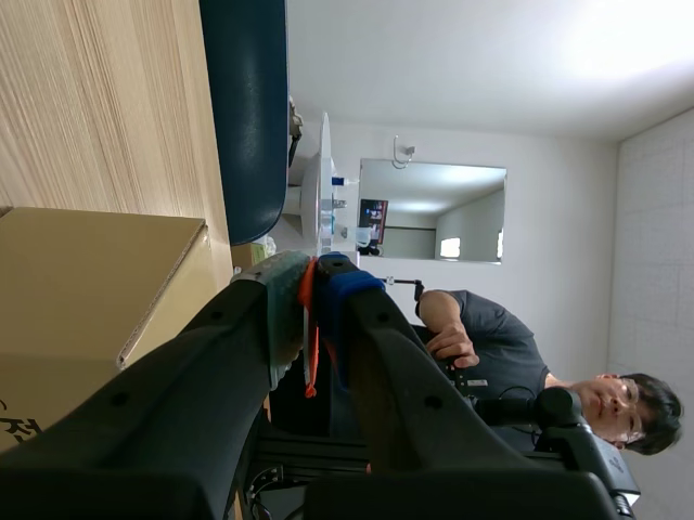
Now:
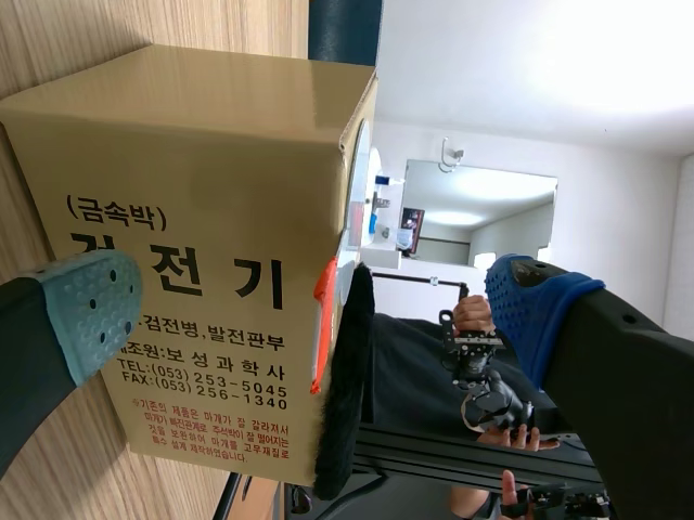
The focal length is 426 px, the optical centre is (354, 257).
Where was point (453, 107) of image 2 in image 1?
[402, 106]
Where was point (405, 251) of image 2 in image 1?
[365, 249]
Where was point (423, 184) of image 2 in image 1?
[381, 179]
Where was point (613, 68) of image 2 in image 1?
[546, 65]
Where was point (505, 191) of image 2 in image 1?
[459, 183]
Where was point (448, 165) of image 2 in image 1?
[400, 162]
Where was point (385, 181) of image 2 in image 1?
[340, 182]
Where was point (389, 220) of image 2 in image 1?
[347, 220]
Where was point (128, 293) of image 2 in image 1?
on the gripper
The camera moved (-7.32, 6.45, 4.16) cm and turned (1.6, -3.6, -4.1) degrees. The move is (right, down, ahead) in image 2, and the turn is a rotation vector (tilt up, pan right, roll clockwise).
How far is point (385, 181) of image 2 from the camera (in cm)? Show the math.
Same point in image 1: (340, 182)
Lens distortion: small
Without the rotation = (340, 182) rotated by (-1.6, 3.6, 4.1) degrees = (372, 194)
Parallax in x = 372 - 385 = -13 px
Pixels from centre = 372 - 354 = 18 px
Depth = (focal length · move right - pixels from centre · move ahead) / parallax = (426 · (-7.32) - 18 · 4.16) / (-13) = (-3118.32 - 74.88) / (-13) = -3193.2 / (-13) = 245.6 cm
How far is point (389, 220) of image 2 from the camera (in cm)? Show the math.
Same point in image 1: (347, 220)
Lens distortion: small
Without the rotation = (347, 220) rotated by (-1.6, 3.6, 4.1) degrees = (376, 232)
Parallax in x = 376 - 389 = -13 px
Pixels from centre = 376 - 354 = 22 px
Depth = (focal length · move right - pixels from centre · move ahead) / parallax = (426 · (-7.32) - 22 · 4.16) / (-13) = (-3118.32 - 91.52) / (-13) = -3209.84 / (-13) = 246.9 cm
